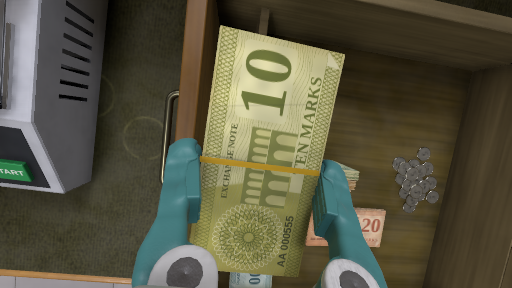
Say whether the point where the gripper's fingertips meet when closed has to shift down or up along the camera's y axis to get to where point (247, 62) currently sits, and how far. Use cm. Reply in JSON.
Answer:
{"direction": "up", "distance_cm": 5.1}

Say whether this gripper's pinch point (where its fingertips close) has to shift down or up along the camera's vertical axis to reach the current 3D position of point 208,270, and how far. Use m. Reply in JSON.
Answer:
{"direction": "down", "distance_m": 0.023}

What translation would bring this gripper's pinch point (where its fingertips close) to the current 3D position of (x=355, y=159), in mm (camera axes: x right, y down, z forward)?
(161, 13, 222)

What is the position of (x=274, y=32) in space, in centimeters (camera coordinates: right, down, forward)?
(2.6, -15.9, 30.1)

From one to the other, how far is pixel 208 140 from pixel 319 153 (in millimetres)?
58

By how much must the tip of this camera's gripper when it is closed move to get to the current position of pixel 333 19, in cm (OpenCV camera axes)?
(8.9, -15.7, 12.3)

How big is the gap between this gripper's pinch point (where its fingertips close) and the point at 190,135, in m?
0.10

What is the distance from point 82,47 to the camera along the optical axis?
24.9 cm

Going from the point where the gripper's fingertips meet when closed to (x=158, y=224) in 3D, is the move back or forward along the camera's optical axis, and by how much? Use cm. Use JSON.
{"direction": "back", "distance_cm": 5.2}

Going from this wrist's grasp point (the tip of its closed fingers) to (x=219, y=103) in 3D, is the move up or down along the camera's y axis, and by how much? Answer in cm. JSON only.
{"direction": "up", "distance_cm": 3.2}

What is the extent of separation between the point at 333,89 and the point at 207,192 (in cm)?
8.3

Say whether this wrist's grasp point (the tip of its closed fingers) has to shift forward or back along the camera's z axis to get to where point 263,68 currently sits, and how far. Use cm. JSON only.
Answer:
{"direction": "back", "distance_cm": 2.0}

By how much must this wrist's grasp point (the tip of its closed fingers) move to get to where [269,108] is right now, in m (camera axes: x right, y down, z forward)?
(0.005, -0.030, -0.017)

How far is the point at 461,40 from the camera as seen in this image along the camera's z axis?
0.26m

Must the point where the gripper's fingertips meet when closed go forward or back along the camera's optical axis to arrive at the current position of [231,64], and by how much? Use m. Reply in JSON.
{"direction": "back", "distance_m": 0.022}

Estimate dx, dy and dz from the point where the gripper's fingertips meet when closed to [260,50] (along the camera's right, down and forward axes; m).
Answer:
(0.001, -0.057, -0.021)

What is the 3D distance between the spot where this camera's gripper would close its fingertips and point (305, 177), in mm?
27

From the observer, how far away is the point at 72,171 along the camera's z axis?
0.870 feet

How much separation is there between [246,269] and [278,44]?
0.392ft

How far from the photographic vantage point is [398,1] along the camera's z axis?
20.9 cm
